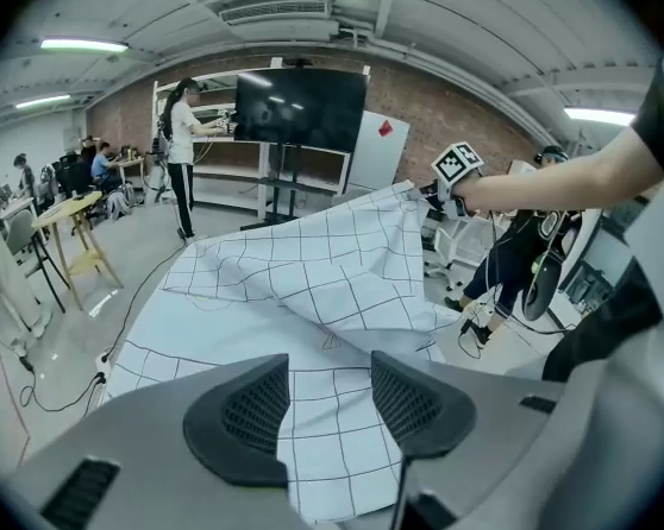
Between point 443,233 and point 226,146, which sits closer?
point 443,233

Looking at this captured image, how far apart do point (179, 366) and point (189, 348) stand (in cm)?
4.1

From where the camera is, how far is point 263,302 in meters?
0.41

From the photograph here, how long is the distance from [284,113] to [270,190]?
1156 millimetres

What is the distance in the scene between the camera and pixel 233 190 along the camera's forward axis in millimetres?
2616

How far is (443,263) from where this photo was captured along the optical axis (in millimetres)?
2131

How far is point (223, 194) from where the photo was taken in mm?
2472

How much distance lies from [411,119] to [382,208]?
8.504ft

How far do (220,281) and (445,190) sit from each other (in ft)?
1.93

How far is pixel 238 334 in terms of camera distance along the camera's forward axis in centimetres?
32.5

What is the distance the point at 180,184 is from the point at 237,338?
1790 mm

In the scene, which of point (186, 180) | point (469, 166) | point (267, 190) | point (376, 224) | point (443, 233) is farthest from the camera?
point (267, 190)

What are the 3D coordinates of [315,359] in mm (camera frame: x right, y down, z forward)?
(-31, 183, 319)

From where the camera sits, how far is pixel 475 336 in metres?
1.28

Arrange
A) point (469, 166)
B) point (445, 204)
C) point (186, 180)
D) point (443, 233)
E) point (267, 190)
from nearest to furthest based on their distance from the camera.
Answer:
point (469, 166) < point (445, 204) < point (186, 180) < point (443, 233) < point (267, 190)

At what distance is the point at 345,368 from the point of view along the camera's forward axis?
0.31 metres

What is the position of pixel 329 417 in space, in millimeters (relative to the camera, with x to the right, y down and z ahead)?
(-5, 247, 235)

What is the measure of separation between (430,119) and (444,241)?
6.029 ft

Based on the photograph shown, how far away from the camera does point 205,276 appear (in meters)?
0.43

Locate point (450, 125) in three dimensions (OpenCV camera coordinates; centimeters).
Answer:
(169.7, -202.7, 190.3)

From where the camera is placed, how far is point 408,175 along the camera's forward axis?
2.40m
